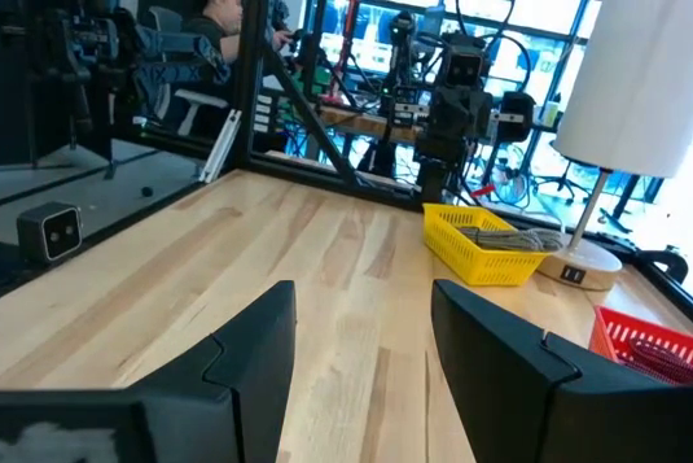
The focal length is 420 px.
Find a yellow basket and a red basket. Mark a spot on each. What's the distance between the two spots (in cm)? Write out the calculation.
Yellow basket: at (483, 266), depth ≈ 51.5 cm
Red basket: at (615, 328), depth ≈ 40.1 cm
Offset across the image ≈ 10.1 cm
Depth offset = 51.5 - 40.1 = 11.4 cm
Total distance = √(offset across the image² + depth offset²) = √(10.1² + 11.4²) = 15.2 cm
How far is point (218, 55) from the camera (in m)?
0.763
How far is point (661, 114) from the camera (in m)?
0.490
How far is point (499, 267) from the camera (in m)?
0.520
